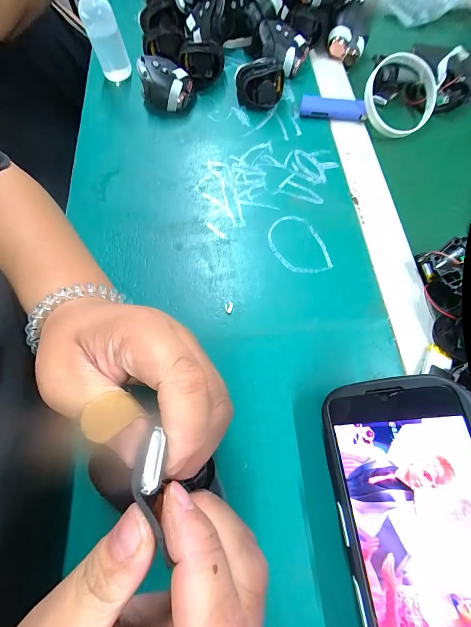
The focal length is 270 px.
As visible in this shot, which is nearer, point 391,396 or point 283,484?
point 391,396

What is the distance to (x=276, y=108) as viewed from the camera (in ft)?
1.066

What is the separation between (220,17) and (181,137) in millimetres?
170

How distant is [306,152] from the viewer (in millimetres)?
300

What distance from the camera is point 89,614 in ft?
0.270

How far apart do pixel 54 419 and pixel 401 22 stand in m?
0.641

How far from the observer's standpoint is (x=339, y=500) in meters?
0.171

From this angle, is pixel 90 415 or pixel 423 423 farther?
pixel 423 423

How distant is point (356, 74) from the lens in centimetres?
36.8

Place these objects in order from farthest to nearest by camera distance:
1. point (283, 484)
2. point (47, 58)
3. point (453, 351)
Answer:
point (47, 58)
point (453, 351)
point (283, 484)

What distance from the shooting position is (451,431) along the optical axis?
0.488ft

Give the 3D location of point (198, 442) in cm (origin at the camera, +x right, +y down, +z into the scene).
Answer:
(-1.3, 4.7, 9.8)

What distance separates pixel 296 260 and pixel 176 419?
0.199 metres

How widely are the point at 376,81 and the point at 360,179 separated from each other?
144mm

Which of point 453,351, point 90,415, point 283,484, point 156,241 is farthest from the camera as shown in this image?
point 156,241

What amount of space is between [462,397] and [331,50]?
0.439 metres

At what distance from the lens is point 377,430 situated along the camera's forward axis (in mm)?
168

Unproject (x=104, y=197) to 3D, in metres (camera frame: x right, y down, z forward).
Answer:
(-0.143, -0.127, 0.292)

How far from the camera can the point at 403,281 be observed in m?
0.243

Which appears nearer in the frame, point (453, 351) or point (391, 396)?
point (391, 396)

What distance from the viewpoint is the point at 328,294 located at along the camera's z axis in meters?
0.239

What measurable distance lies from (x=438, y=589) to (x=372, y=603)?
3.6cm

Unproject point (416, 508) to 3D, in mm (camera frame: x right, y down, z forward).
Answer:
(101, 109, 149)
